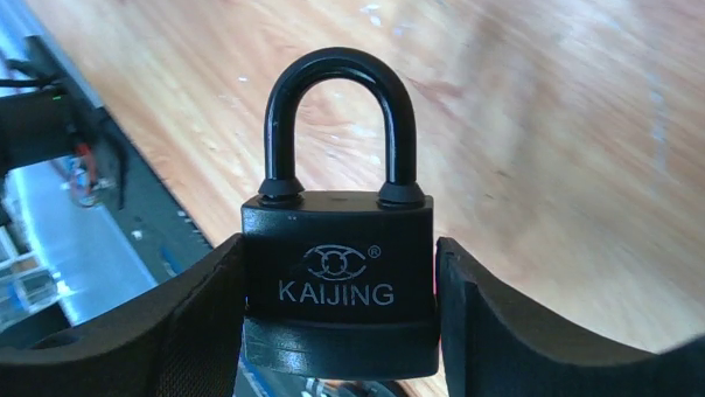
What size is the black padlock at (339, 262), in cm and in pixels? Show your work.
Physical span ≈ 8.5 cm
Opposite edges: (338, 48), (341, 378)
Span in the image = sqrt((341 - 338)^2 + (378 - 48)^2) = 330 px
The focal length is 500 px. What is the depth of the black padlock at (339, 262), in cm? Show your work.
Depth = focal length * physical span / span in the image = 500 * 8.5 / 330 = 12.9 cm
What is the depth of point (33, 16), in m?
0.491
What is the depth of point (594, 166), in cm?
14.4
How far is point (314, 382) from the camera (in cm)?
30.7
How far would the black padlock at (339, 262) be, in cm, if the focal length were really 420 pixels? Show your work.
Depth = focal length * physical span / span in the image = 420 * 8.5 / 330 = 10.8 cm
